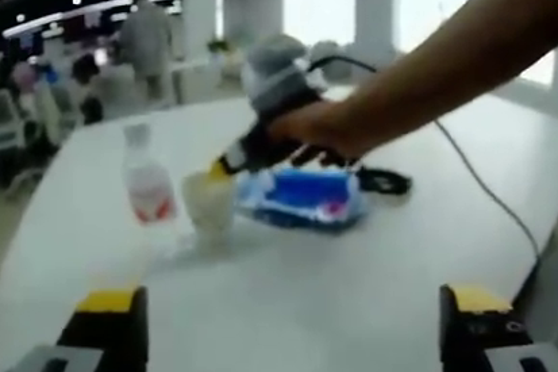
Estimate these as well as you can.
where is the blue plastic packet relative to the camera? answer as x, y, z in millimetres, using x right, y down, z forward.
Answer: (54, 44, 419)
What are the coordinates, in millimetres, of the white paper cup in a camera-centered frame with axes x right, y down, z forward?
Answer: (-95, 30, 327)
